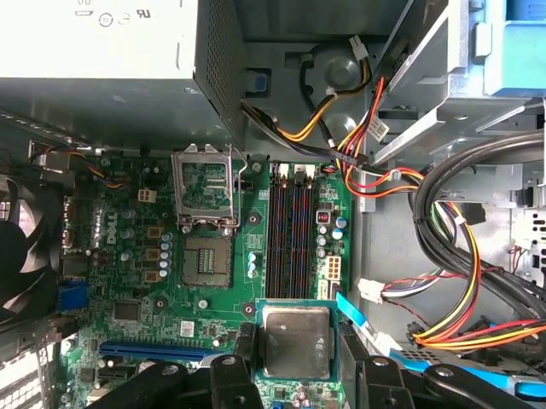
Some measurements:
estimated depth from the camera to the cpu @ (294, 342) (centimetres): 15.5
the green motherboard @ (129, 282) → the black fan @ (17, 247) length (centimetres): 9.6
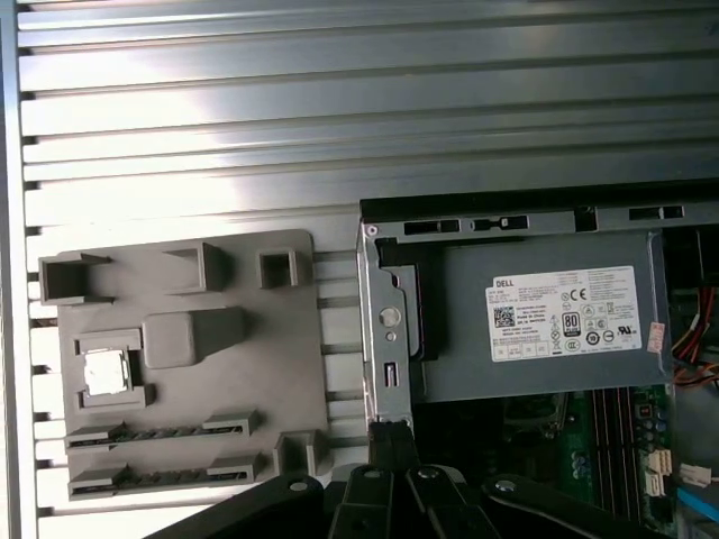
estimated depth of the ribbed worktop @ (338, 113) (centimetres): 38.8
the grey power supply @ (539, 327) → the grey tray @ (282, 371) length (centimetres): 22.1
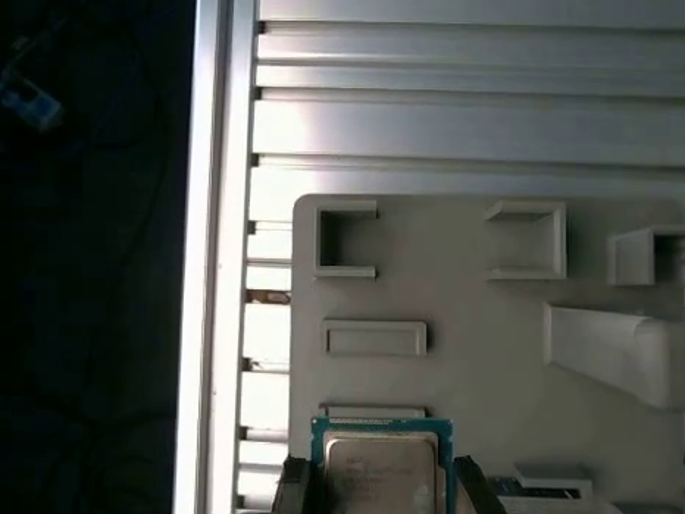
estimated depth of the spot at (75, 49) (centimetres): 121.8
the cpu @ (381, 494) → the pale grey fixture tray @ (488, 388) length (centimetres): 18.5
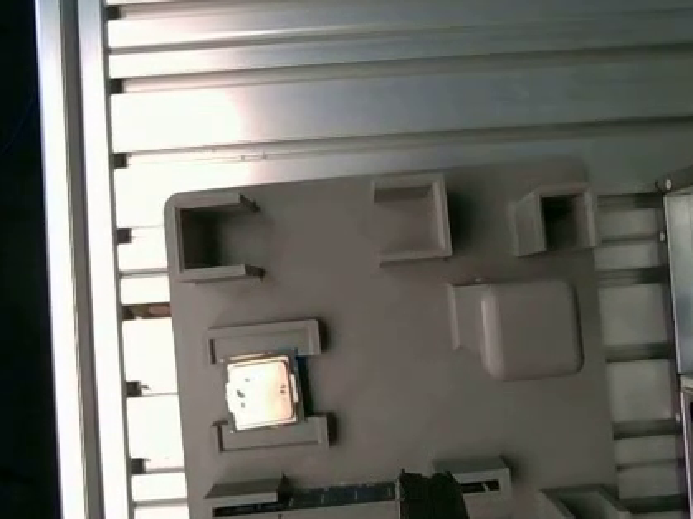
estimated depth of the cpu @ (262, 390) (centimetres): 32.1
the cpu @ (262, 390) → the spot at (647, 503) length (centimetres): 20.8
